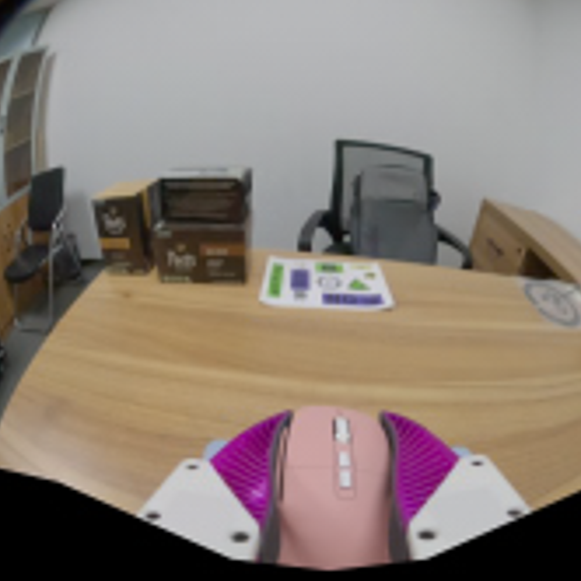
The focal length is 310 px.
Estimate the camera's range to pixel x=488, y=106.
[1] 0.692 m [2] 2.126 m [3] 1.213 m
3
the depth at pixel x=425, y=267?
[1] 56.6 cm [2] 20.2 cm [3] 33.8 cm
1
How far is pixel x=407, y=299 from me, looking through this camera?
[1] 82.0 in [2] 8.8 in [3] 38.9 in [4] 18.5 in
4
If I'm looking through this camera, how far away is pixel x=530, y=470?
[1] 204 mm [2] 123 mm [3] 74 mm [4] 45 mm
1
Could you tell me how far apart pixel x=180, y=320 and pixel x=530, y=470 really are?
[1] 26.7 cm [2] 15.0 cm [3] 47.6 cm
3
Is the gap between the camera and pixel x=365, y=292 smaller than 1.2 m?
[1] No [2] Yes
2
